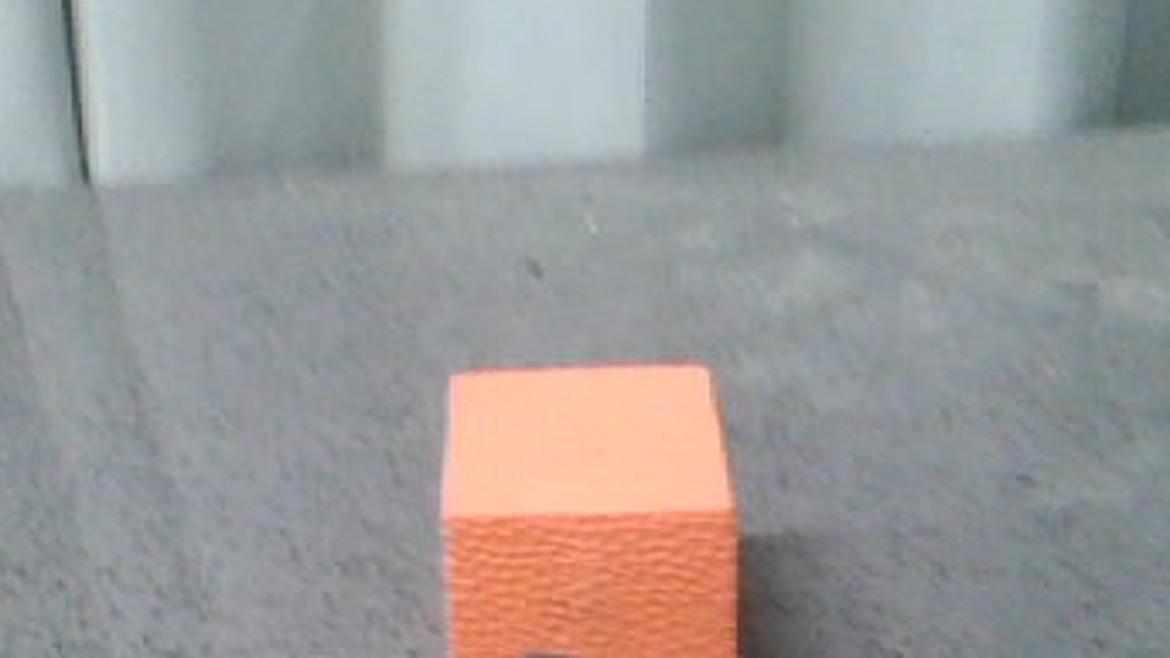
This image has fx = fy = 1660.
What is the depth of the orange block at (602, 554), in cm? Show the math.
Actual span ≈ 5.9 cm
Edges: (445, 554), (735, 554)
Span in the image = 735 − 445 = 290 px
Depth = focal length × actual span ÷ span in the image = 1660 × 5.9 ÷ 290 = 33.8 cm
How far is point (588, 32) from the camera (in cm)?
68.6
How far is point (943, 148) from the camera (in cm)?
69.5
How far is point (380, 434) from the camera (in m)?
0.50
